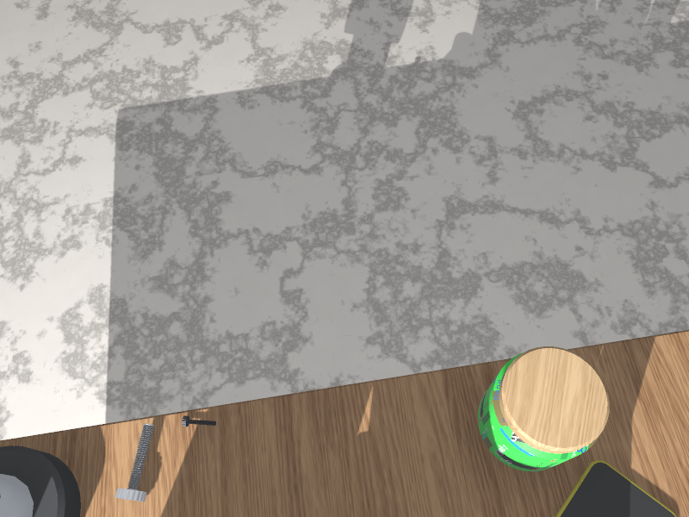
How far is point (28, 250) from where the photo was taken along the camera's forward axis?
1.59m

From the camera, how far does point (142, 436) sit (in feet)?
1.65

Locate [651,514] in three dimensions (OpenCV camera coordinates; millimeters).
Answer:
(242, 202, 459)

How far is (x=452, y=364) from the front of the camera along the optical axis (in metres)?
1.38

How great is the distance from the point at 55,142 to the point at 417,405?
5.304 ft

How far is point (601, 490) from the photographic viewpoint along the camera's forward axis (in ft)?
1.54

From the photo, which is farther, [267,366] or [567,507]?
[267,366]

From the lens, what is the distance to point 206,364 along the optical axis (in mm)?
1417

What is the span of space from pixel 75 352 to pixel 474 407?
122.8 centimetres

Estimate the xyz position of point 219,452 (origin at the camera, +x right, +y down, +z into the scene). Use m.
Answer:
(-0.109, 0.169, 0.507)

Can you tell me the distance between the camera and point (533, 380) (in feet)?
1.37

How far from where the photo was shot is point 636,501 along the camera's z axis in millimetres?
464

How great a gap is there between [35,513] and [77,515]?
0.04 meters

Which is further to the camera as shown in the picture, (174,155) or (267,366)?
(174,155)

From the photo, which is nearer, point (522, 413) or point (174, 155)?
point (522, 413)

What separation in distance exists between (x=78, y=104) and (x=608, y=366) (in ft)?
5.79

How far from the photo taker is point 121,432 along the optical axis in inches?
20.45

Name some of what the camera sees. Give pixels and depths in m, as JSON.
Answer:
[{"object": "bolt", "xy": [195, 421], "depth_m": 0.514}, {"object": "jar", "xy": [543, 409], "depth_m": 0.407}]
